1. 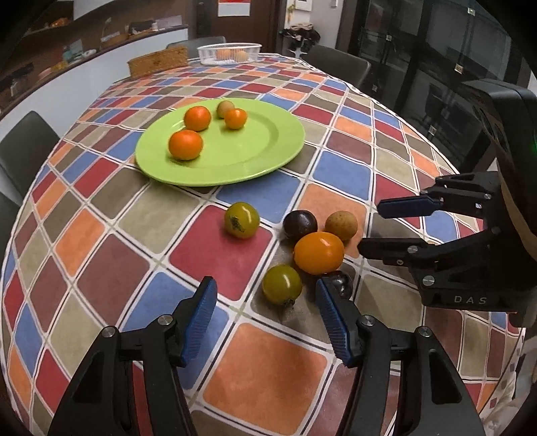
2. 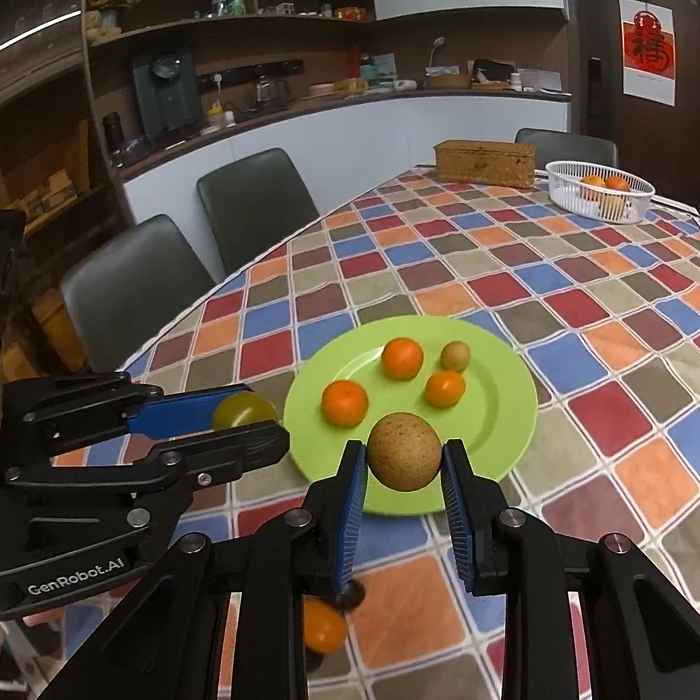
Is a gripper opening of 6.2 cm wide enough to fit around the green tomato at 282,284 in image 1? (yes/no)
Yes.
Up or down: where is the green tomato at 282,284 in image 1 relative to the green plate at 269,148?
down
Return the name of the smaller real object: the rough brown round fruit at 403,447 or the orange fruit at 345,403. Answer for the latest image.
rough brown round fruit
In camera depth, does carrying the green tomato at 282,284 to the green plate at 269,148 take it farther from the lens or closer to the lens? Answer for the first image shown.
farther
